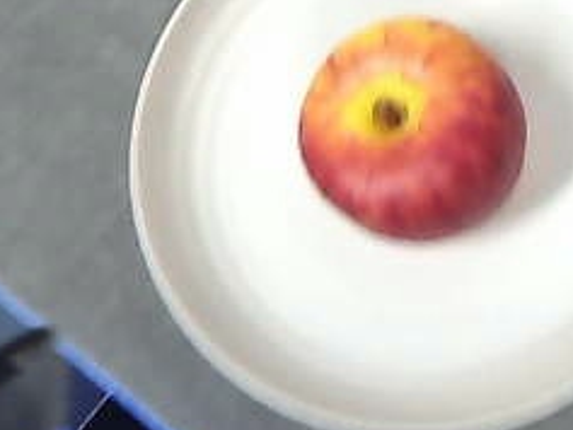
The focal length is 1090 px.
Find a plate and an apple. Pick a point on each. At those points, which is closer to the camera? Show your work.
Plate: pixel (368, 336), depth ~ 36.5 cm
Apple: pixel (409, 112), depth ~ 32.5 cm
Compare the depths: 32.5 < 36.5
Answer: apple
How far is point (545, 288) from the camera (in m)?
0.359
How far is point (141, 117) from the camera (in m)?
0.381
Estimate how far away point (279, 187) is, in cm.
38.3
